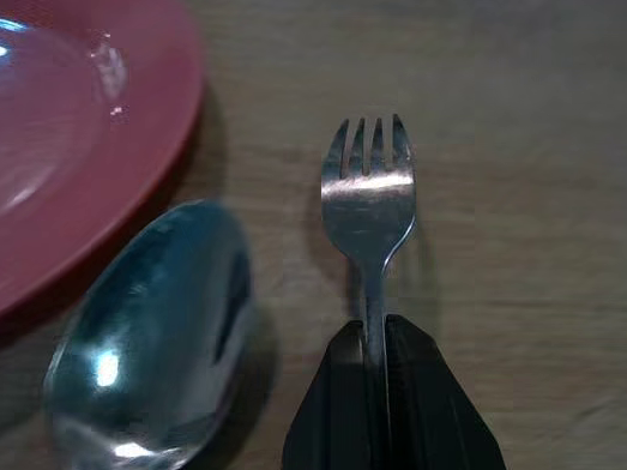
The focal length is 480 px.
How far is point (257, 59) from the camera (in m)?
0.175
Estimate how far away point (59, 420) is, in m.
0.084
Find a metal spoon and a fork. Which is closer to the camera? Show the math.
Metal spoon: at (138, 385), depth ≈ 8.7 cm
Fork: at (367, 188), depth ≈ 12.2 cm
Comparison: 8.7 < 12.2
Closer: metal spoon
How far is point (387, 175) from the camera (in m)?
0.124
